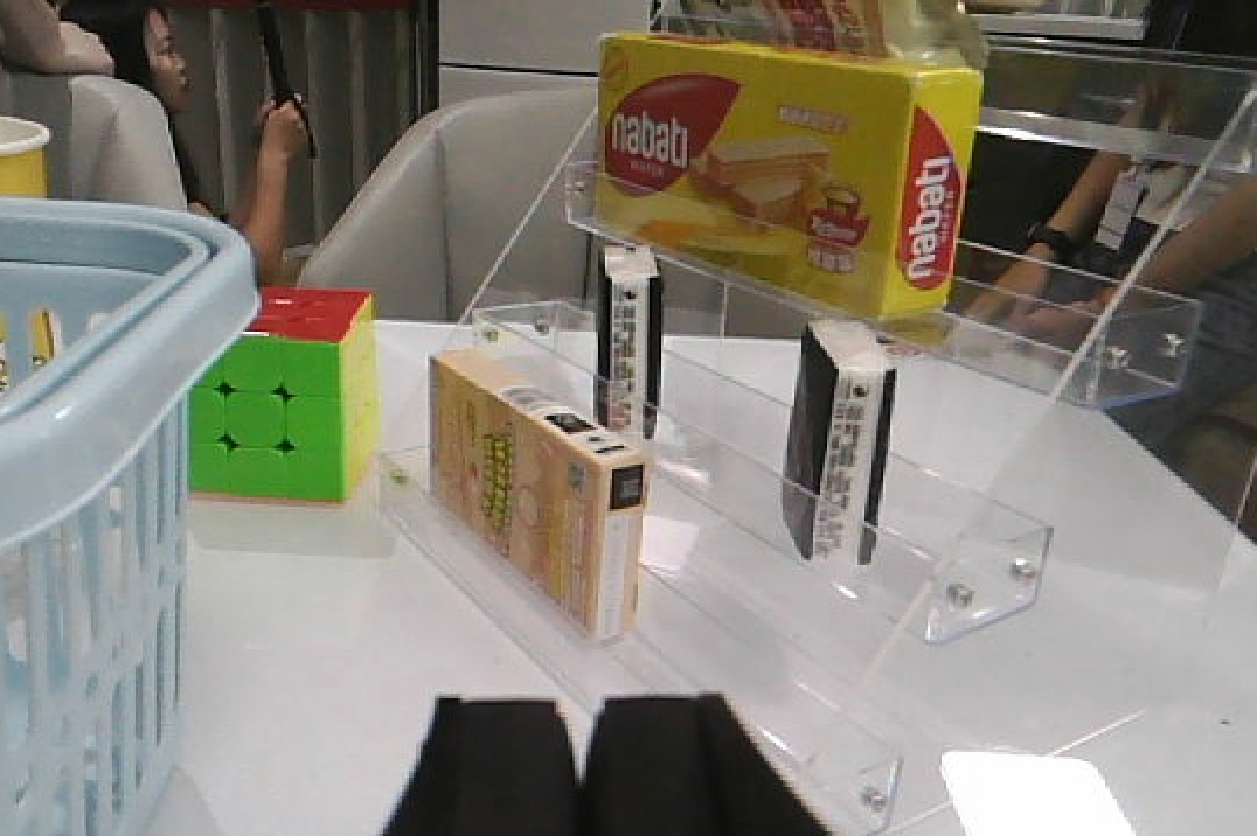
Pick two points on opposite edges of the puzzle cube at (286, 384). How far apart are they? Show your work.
True span ≈ 11.6 cm
Edge pixels: (282, 501), (290, 289)
Apparent span = √((290 − 282)² + (501 − 289)²) = 212 px
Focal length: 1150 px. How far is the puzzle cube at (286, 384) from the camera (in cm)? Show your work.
Distance = focal length × true span / apparent span = 1150 × 11.6 / 212 = 62.9 cm
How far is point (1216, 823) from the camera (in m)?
0.41
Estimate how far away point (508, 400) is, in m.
0.51
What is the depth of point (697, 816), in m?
0.10
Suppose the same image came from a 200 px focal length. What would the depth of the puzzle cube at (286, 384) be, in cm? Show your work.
Distance = focal length × true span / apparent span = 200 × 11.6 / 212 = 10.9 cm
